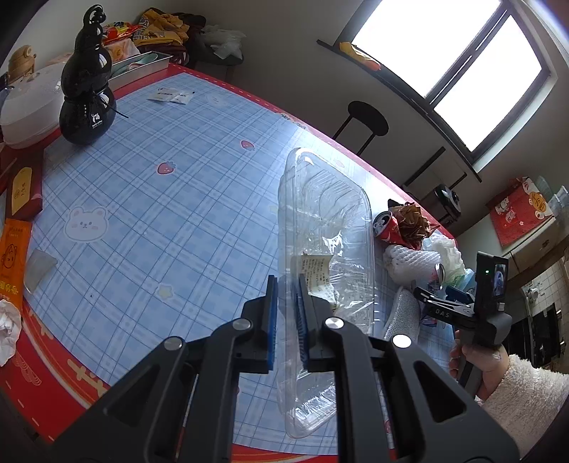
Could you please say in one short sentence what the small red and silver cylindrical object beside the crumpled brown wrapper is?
It is a drink can.
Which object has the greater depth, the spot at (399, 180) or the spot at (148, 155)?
The spot at (399, 180) is the farther one.
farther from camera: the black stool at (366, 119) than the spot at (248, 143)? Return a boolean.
true
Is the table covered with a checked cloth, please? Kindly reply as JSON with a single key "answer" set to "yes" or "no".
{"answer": "yes"}
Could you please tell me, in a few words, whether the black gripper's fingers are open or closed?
Slightly open
